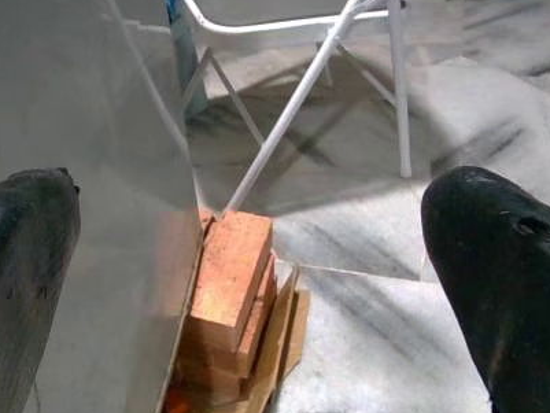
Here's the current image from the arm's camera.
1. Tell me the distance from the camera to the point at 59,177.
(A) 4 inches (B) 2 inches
(A) 4 inches
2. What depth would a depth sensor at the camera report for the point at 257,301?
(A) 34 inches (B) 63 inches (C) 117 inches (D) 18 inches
(A) 34 inches
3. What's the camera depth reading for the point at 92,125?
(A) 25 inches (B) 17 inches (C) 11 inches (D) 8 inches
(B) 17 inches
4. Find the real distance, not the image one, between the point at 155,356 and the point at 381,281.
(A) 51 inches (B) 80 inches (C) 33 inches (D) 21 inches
(D) 21 inches
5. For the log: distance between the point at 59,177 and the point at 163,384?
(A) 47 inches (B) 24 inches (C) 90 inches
(B) 24 inches
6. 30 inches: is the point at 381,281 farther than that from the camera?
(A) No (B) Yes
(B) Yes
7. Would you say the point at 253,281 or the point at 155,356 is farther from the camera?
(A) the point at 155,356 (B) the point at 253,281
(B) the point at 253,281
